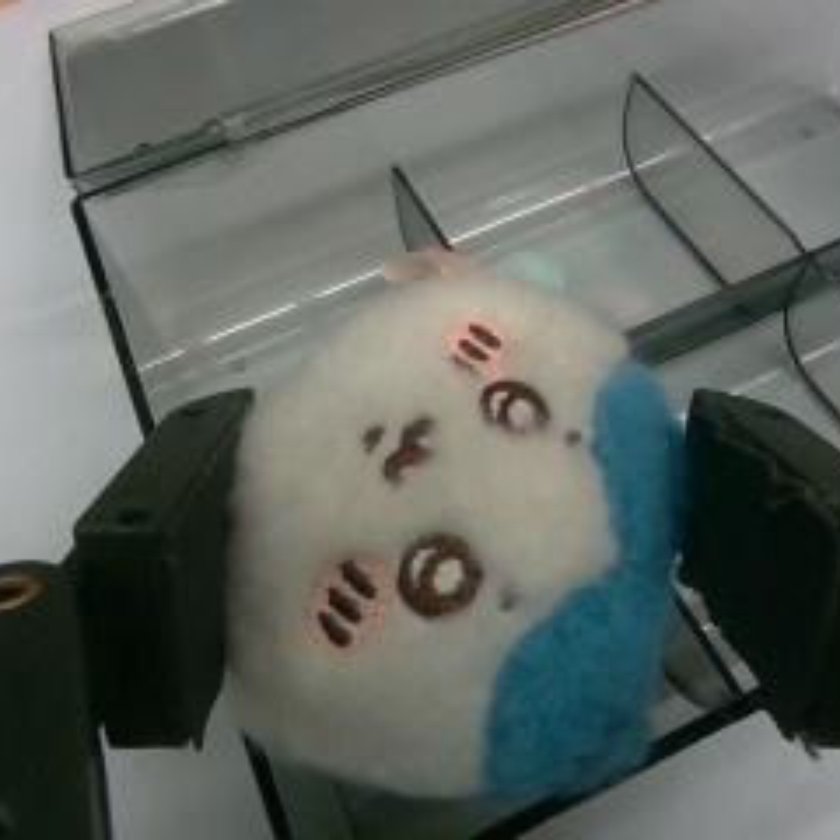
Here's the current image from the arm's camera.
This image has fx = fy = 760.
[request] Write the position of the lid relative to the camera as x, y, z, in cm, using the axes x right, y down, z forward.
[reply] (-6.3, -10.0, 22.1)
[request] Along the camera axes (x right, y down, z forward), how far is the plush toy from the camera in each direction? Give signed values in cm.
[reply] (0.5, 0.7, 7.3)
